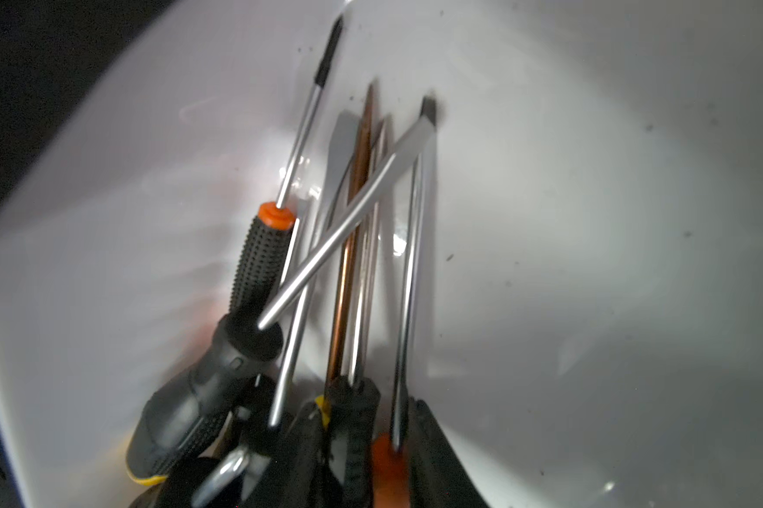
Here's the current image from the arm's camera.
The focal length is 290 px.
Centering the tool tip on the screwdriver located at x=184, y=412 calls for a sideways translation of 6.0cm left.
By my estimate, the screwdriver located at x=184, y=412 is 9.8cm from the camera.
